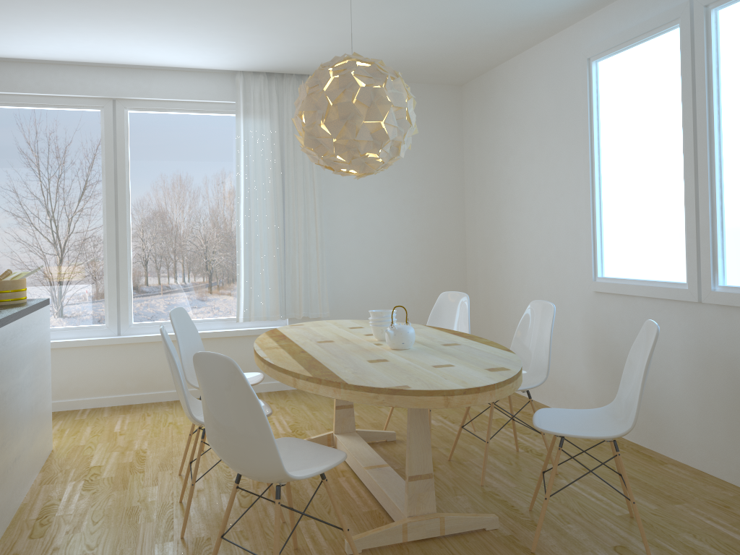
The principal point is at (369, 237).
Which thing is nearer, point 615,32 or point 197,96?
point 615,32

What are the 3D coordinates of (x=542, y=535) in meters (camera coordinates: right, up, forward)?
(0.73, -1.26, 2.70)

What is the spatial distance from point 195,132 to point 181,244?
3.12ft

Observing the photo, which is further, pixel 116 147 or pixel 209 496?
pixel 116 147

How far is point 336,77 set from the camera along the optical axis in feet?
10.1

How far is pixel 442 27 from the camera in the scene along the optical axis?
171 inches

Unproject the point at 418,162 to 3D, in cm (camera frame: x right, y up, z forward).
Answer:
(44, 68, 589)

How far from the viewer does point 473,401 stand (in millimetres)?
2284

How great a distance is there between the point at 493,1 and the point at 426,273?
2.68m

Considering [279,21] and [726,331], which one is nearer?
[726,331]

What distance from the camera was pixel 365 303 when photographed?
572 centimetres

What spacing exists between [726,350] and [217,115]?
4137 millimetres

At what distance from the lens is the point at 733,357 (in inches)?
125

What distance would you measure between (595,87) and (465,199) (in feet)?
6.73

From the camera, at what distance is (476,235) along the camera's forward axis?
581 cm

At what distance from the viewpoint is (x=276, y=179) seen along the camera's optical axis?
5.41m

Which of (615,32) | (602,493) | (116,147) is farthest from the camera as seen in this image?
(116,147)

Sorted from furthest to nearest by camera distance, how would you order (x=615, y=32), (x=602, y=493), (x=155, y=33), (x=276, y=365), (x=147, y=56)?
(x=147, y=56) → (x=155, y=33) → (x=615, y=32) → (x=602, y=493) → (x=276, y=365)

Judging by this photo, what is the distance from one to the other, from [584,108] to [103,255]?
3810 mm

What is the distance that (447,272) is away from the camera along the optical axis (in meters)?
5.96

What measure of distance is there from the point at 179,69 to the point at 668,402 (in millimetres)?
4318

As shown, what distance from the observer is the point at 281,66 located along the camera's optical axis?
5.23m

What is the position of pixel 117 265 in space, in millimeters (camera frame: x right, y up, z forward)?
(-2057, -232, 5209)
